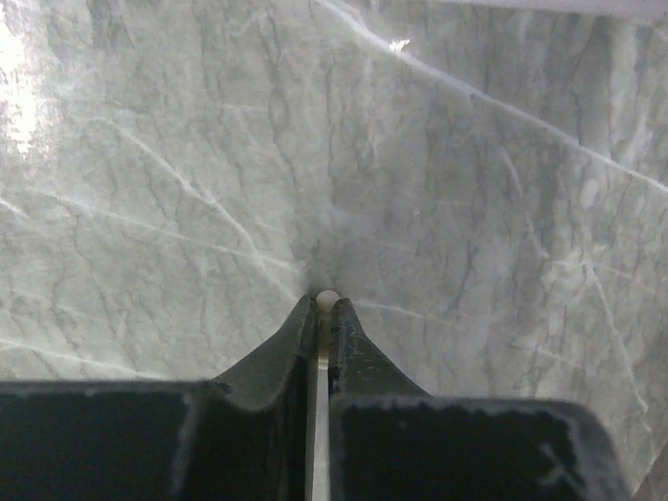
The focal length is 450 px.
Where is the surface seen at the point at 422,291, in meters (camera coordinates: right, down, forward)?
(0.031, 0.015, 0.158)

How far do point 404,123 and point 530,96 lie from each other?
4.2 centimetres

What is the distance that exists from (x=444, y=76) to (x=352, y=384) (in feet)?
0.318

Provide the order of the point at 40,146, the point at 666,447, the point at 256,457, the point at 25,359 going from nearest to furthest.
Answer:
the point at 256,457 < the point at 40,146 < the point at 25,359 < the point at 666,447

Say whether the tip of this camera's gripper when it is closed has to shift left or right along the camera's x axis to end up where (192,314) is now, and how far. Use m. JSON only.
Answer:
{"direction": "left", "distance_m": 0.044}

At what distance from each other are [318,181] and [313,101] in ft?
0.076

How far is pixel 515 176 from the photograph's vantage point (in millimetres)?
148

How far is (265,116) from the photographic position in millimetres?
129

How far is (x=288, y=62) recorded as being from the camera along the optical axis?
0.409 feet

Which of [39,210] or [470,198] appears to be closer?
[39,210]

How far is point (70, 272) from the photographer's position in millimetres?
136

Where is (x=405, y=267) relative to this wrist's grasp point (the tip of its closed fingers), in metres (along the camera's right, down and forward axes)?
(0.026, -0.013, 0.004)

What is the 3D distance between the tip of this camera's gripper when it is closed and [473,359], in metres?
0.066

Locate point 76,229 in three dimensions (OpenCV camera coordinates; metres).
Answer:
(-0.074, -0.006, 0.131)

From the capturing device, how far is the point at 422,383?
0.569ft

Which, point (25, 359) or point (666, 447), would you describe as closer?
point (25, 359)

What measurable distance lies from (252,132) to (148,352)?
0.260 ft

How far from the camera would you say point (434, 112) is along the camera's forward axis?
136 millimetres

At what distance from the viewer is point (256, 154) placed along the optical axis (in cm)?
13.2

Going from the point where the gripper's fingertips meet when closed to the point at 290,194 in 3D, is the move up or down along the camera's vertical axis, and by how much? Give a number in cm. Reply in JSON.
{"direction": "up", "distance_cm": 3.5}

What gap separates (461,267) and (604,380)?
0.094 meters

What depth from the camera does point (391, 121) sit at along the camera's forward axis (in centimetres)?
13.5

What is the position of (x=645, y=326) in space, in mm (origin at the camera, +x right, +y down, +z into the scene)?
(130, 32, 183)

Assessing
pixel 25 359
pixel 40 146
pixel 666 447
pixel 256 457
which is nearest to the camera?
pixel 256 457

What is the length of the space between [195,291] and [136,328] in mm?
23

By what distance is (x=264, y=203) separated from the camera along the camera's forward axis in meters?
0.138

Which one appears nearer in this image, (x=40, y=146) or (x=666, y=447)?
(x=40, y=146)
